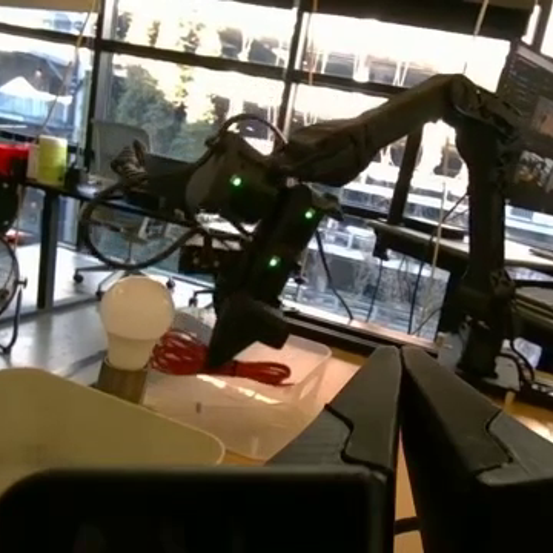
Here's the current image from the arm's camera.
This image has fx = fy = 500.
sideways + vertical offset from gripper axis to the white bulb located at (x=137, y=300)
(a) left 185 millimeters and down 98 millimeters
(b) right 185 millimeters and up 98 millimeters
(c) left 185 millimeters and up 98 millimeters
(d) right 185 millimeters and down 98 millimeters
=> a
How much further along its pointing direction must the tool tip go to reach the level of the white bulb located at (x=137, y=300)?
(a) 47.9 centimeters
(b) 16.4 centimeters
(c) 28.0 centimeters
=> c
